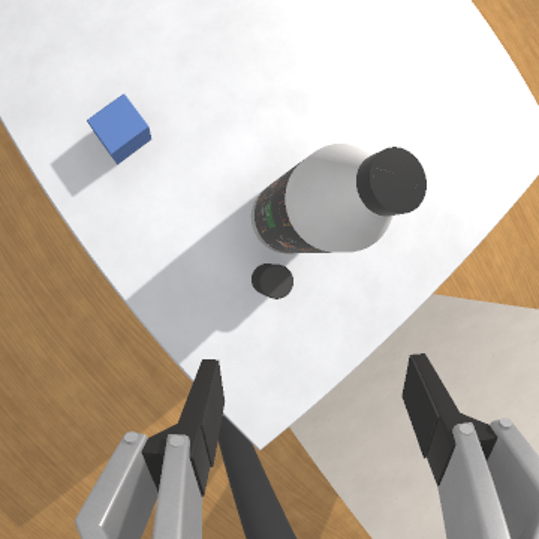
**Question:** Which one's closer to the fingers, the cylinder seen at 273,280 or the block seen at 120,129?
[A] the block [B] the cylinder
**Answer:** [B] the cylinder

**Question:** closer to the fingers: the bottle seen at 337,199 or the point at 169,202
[A] the bottle seen at 337,199 [B] the point at 169,202
**Answer:** [A] the bottle seen at 337,199

**Question:** In the gripper's own coordinates, how far up or down is the point at 455,72 from its approach axis?
[A] 16 centimeters down [B] 16 centimeters up
**Answer:** [B] 16 centimeters up

**Question:** tcp to the point at 455,72 along the approach axis, how far
[A] 20 centimeters [B] 32 centimeters
**Answer:** [B] 32 centimeters

**Question:** Horizontal alignment with the point at 455,72 requires moving which way, left or right?
[A] left [B] right
**Answer:** [B] right

